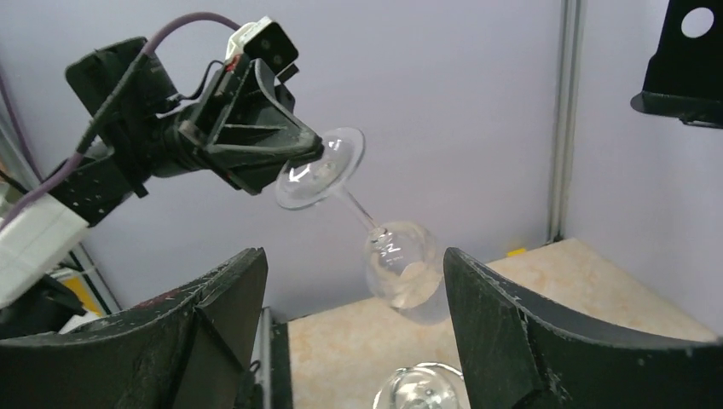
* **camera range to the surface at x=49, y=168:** 62 cm
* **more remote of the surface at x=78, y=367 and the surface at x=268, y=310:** the surface at x=268, y=310
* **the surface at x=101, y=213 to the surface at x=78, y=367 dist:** 36 cm
